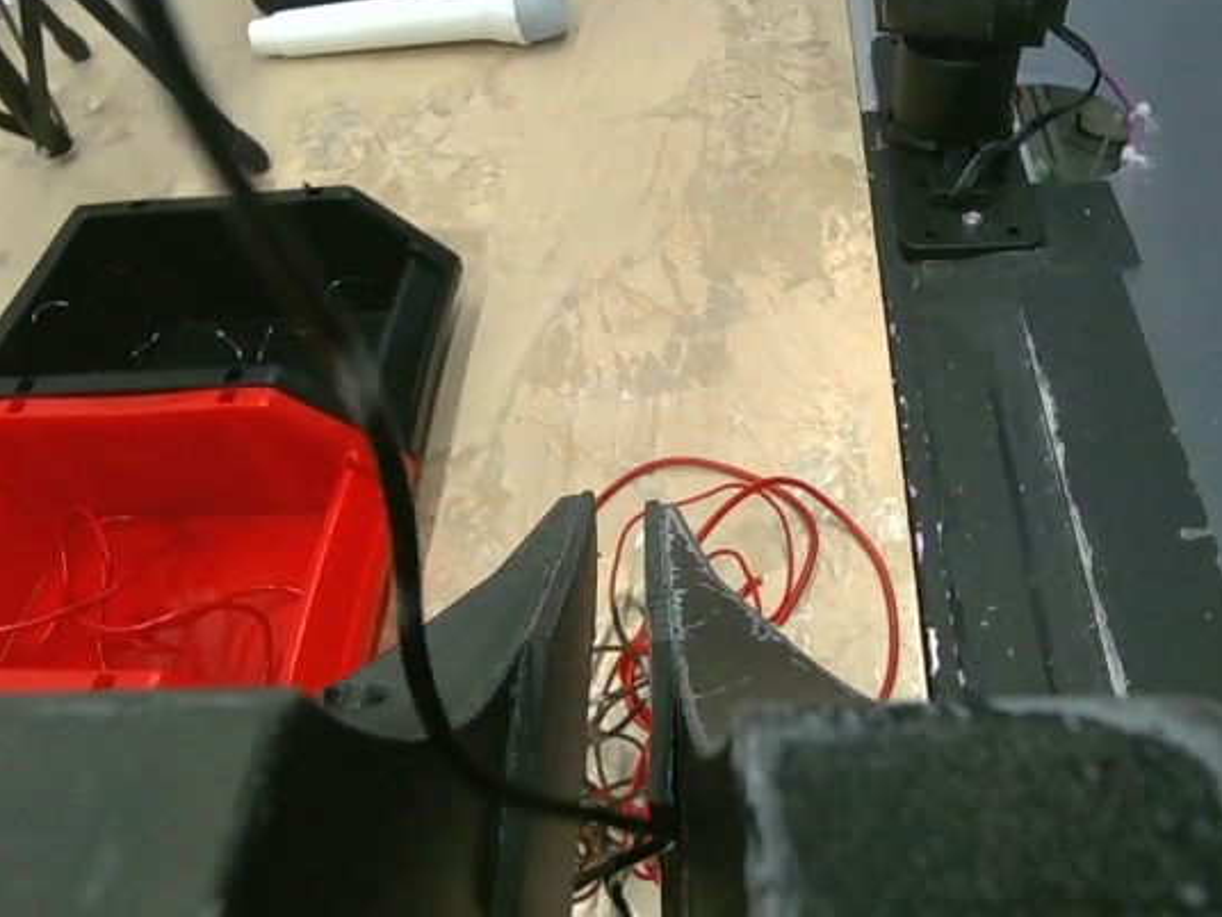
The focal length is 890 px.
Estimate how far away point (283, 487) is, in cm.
37.5
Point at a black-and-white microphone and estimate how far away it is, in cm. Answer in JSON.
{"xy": [518, 5], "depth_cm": 59.5}
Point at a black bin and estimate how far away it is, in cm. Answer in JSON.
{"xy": [142, 299], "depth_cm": 44.8}
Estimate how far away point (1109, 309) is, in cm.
41.1
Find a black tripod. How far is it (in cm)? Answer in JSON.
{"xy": [30, 117], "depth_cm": 56.5}
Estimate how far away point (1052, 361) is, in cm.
39.6
